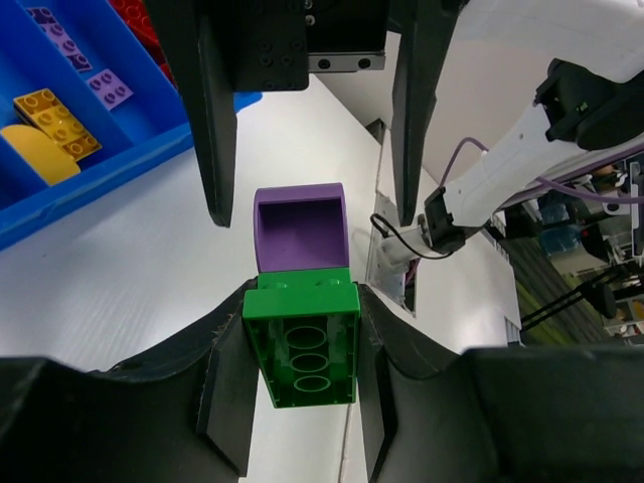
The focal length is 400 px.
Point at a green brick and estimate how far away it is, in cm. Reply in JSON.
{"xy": [303, 314], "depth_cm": 11.0}
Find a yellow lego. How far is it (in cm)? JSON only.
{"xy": [38, 108], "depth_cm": 33.2}
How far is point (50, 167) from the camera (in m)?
0.304
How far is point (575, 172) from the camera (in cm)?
70.2
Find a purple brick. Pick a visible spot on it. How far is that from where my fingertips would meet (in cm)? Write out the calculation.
Where the fingertips would meet: pixel (307, 291), depth ≈ 14.9 cm
Purple brick: pixel (108, 88), depth ≈ 38.1 cm
Ahead = object depth − fingertip depth = 38.1 − 14.9 = 23.2 cm
Right of the fingertips ≈ -20.5 cm
Down from the fingertips ≈ -16.9 cm
Distance = √(ahead² + right² + down²) = √(23.2² + (-20.5)² + (-16.9)²) = 35.3 cm
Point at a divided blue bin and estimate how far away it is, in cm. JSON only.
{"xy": [146, 118], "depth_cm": 41.8}
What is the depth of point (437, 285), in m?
0.773
